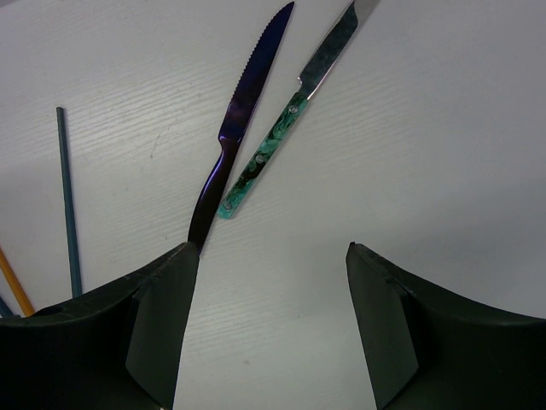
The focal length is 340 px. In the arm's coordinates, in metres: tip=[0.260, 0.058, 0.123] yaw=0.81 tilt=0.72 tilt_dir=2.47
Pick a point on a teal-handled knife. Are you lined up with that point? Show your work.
Teal-handled knife: at (302, 97)
Spot straight below the gripper: (283, 208)
Error right in the image ≈ 0.015 m
Error up in the image ≈ 0.086 m
Image right, in the arm's axes = (cos(yaw), sin(yaw)) = (cos(0.81), sin(0.81)) = (0.689, 0.724)
Image up, in the arm's axes = (-sin(yaw), cos(yaw)) = (-0.724, 0.689)
Move = error right * image right + error up * image up = 0.015 * (0.689, 0.724) + 0.086 * (-0.724, 0.689) = (-0.052, 0.070) m
New position = tip + move = (0.260, 0.058) + (-0.052, 0.070) = (0.208, 0.128) m
Length of the move = sqrt((-0.052)^2 + 0.070^2) = 0.087 m
Lined up (within 0.02 m)? 0.087 >= 0.02, so no
